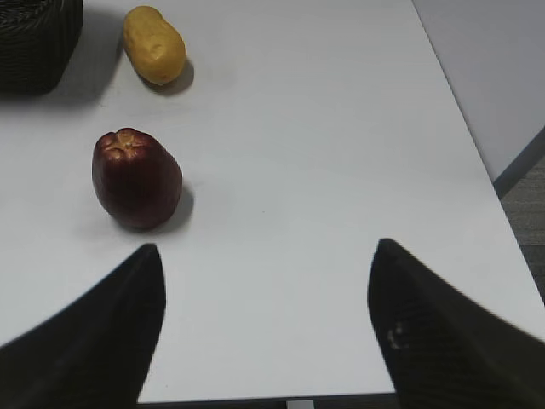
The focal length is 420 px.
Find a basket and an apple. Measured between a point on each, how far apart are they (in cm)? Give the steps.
Basket: pixel (40, 30), depth ≈ 40.4 cm
Apple: pixel (137, 176), depth ≈ 32.8 cm
Offset in the image plane ≈ 18.4 cm
Depth offset = 40.4 - 32.8 = 7.6 cm
Total distance = √(offset in the image plane² + depth offset²) = √(18.4² + 7.6²) = 19.9 cm
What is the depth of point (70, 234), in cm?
36.8
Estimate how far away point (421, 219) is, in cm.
39.5
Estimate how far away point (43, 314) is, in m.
0.326
